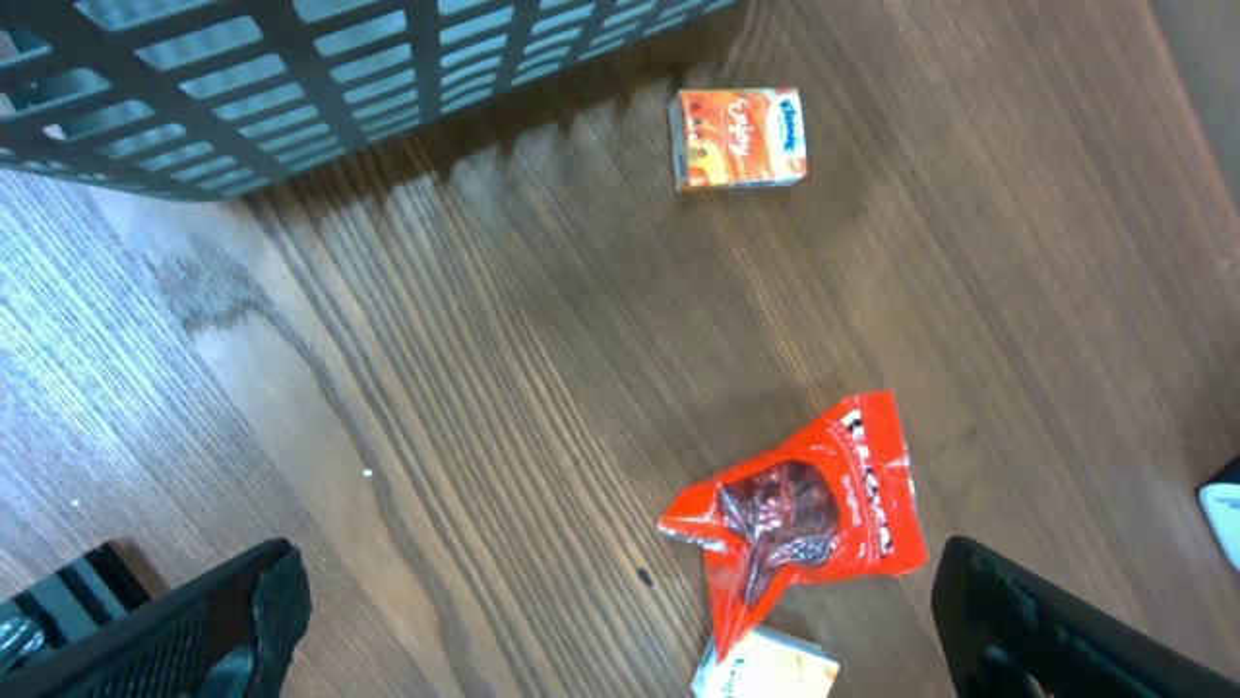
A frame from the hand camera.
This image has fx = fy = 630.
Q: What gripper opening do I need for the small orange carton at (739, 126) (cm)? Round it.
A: 5 centimetres
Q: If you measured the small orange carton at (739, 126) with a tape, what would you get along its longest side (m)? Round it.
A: 0.08 metres
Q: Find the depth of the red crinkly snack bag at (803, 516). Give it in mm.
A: 345 millimetres
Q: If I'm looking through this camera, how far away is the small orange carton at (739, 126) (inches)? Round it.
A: 14 inches
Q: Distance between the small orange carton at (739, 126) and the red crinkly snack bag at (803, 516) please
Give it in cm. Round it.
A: 22 centimetres
